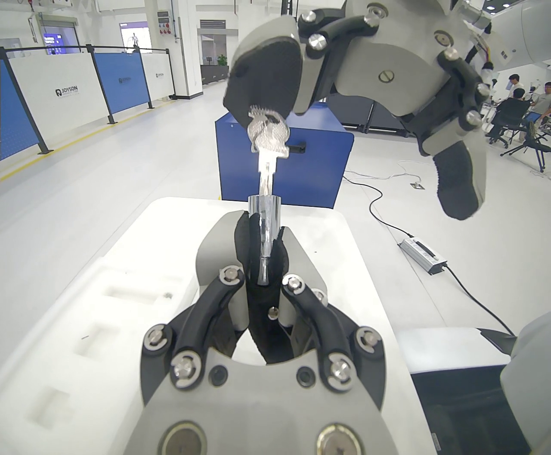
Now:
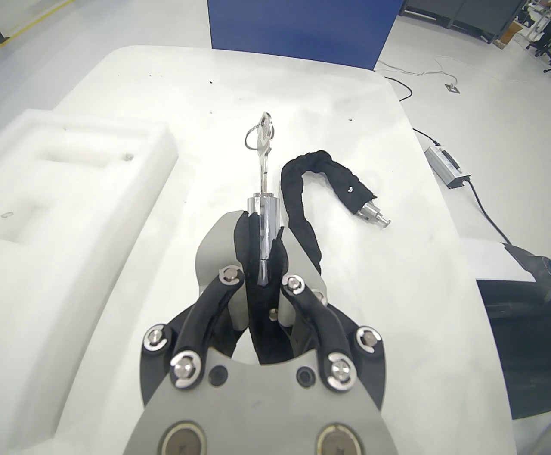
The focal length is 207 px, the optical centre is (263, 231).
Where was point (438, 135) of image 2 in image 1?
[410, 228]
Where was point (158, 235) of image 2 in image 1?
hidden
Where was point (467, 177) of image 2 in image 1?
[444, 263]
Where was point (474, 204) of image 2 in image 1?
[457, 287]
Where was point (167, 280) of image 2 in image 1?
hidden
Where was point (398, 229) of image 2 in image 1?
hidden
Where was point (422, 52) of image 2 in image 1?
[387, 160]
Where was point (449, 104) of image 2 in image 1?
[416, 200]
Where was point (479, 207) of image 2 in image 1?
[463, 290]
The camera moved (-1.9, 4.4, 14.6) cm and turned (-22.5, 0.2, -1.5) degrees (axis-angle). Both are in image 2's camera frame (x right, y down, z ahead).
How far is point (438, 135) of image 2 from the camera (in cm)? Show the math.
Match in image 1: (410, 228)
Lens distortion: too large to triangulate
Depth ≈ 136.7 cm
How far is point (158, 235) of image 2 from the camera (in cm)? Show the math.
Match in image 1: hidden, so can't triangulate
Depth ≈ 21.6 cm
